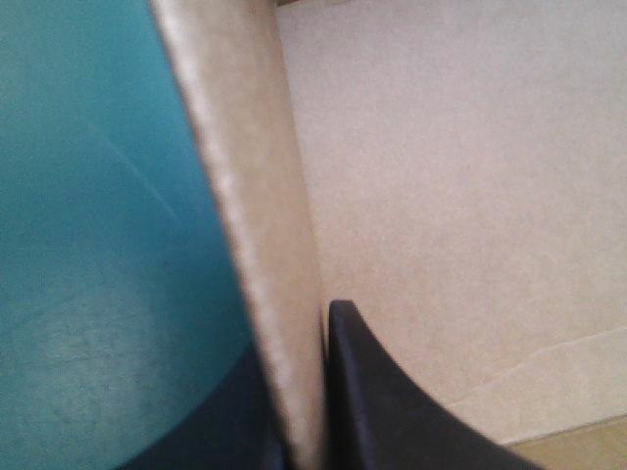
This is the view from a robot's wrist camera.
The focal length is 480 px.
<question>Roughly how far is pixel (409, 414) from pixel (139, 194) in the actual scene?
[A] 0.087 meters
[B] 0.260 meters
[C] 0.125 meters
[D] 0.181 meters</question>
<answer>D</answer>
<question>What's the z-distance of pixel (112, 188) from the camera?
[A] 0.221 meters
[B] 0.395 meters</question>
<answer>A</answer>
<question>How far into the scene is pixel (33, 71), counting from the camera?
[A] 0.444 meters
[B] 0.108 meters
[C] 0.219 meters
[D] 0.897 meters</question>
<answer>C</answer>
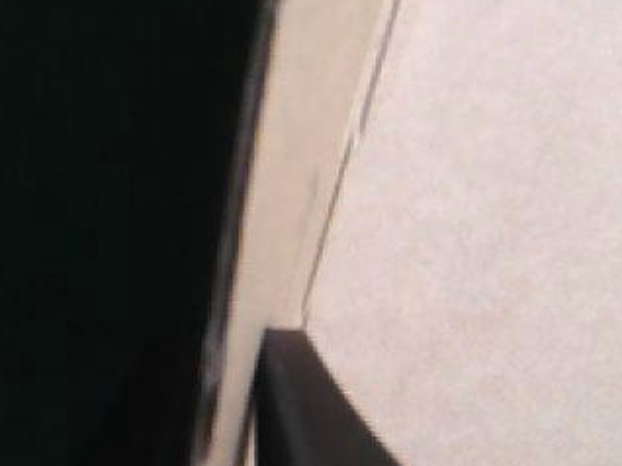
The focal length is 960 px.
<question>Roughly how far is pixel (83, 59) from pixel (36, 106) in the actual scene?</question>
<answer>0.010 meters.</answer>
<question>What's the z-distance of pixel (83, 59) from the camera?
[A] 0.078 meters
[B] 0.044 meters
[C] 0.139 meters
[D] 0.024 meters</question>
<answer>C</answer>
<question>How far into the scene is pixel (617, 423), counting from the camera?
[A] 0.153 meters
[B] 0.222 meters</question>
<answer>B</answer>
